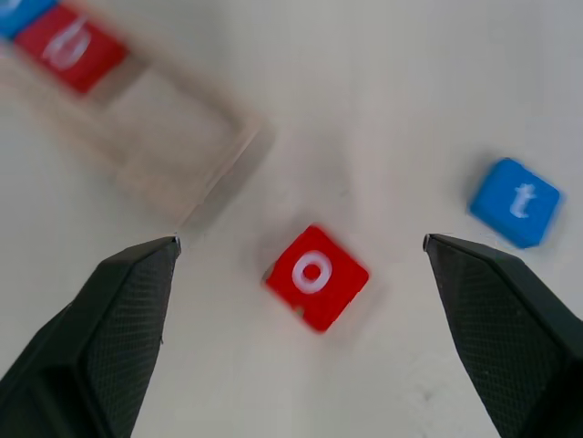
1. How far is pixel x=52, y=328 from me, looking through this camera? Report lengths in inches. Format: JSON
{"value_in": 2.4}
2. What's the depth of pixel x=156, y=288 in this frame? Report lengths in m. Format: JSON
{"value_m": 0.086}
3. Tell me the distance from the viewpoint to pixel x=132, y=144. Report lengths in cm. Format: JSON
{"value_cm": 16.1}
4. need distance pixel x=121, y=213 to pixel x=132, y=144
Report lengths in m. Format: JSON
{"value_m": 0.032}
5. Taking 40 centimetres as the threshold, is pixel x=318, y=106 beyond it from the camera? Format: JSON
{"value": false}
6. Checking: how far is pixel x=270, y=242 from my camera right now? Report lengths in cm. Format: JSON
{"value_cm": 15.1}
